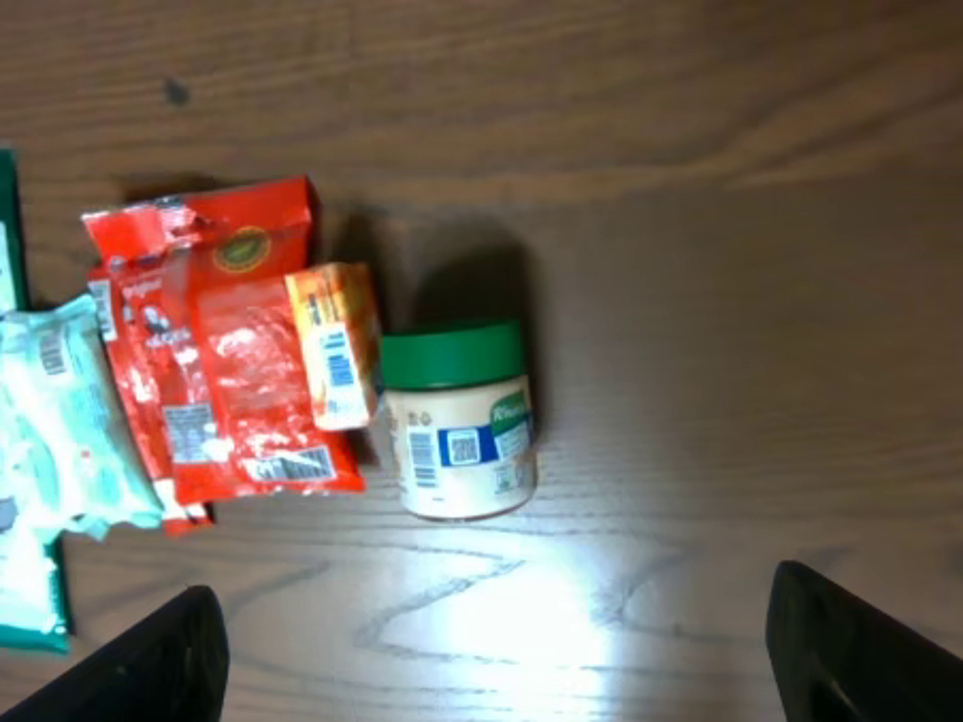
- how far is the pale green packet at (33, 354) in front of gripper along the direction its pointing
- 265 mm
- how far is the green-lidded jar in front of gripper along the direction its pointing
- 194 mm
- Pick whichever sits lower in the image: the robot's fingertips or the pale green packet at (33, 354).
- the robot's fingertips
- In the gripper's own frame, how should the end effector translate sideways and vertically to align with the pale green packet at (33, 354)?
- 240 mm to the left, 68 mm down
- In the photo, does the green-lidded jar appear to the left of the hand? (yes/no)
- yes
